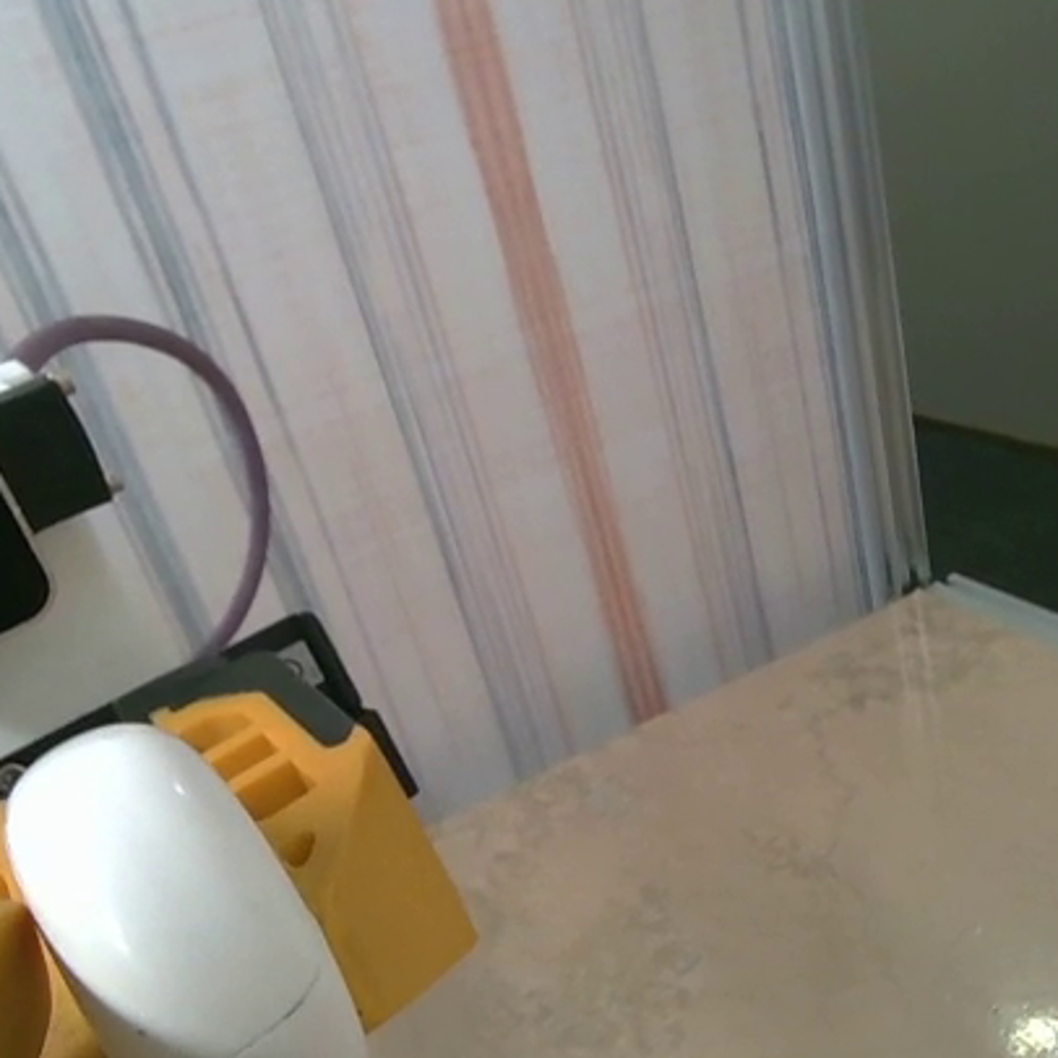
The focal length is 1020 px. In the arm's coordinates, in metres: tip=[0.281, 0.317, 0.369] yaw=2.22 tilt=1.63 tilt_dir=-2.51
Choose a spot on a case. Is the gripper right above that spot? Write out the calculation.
Case: pixel (183, 968)
Going straight down, the gripper lands: below the picture
Gap right in the picture ≈ -0.028 m
Gap up in the picture ≈ -0.007 m, after correcting for the viewing angle (in raw pixels, the point is above the landing spot)
Picture right, in the arm's axes = (cos(yaw), sin(yaw)) = (cos(2.22), sin(2.22)) = (-0.605, 0.797)
Picture up, in the arm's axes = (-sin(yaw), cos(yaw)) = (-0.797, -0.605)
Move = gap right · picture right + gap up · picture up = -0.028 · (-0.605, 0.797) + (-0.007) · (-0.797, -0.605) = (0.023, -0.018) m
New position = tip + move = (0.281, 0.317) + (0.023, -0.018) = (0.304, 0.299) m
Length of the move = √(0.023² + (-0.018)²) = 0.029 m
Lined up (within 0.02 m)? 0.029 ≥ 0.02, so no
